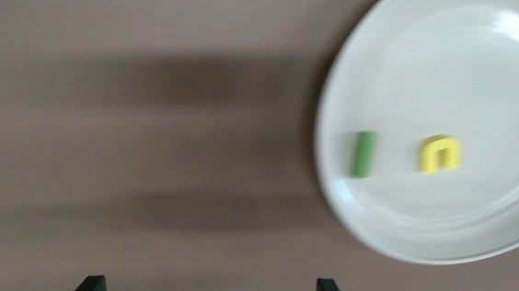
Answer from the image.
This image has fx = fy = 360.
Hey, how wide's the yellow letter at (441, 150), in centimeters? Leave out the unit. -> 2.8
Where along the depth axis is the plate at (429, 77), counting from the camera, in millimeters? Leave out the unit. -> 222
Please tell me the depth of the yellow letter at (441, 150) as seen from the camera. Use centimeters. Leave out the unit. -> 23.5
